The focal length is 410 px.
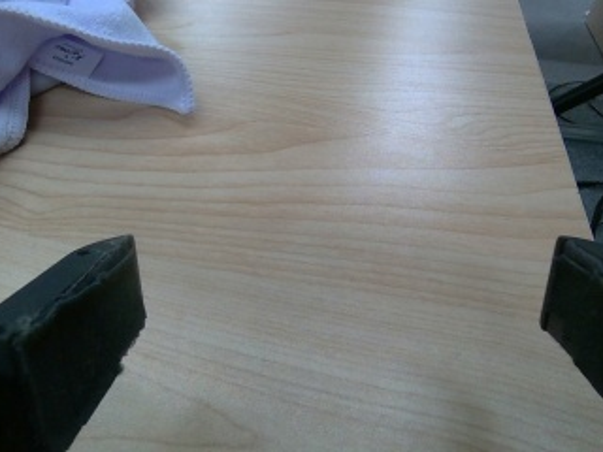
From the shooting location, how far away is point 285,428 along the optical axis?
0.357ft

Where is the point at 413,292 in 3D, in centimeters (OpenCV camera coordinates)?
(3.8, 2.2, 13.6)

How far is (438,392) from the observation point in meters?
0.11

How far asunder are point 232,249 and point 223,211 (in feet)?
0.06

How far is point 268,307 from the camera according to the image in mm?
135

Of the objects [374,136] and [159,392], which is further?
[374,136]

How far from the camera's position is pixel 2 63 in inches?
7.09

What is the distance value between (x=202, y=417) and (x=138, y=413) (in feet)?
0.06

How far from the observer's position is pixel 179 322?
132mm

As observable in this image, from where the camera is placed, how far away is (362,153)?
18.5 cm

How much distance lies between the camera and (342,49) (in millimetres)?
248

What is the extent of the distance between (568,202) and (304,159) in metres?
0.11

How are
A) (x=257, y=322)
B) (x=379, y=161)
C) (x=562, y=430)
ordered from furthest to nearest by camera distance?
(x=379, y=161)
(x=257, y=322)
(x=562, y=430)

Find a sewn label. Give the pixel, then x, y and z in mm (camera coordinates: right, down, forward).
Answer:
[68,57], at (-111, -80, 195)

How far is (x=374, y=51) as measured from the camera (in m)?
0.24

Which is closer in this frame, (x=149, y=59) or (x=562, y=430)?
(x=562, y=430)

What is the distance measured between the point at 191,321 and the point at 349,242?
6.2cm

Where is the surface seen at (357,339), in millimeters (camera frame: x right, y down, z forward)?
(17, 35, 126)
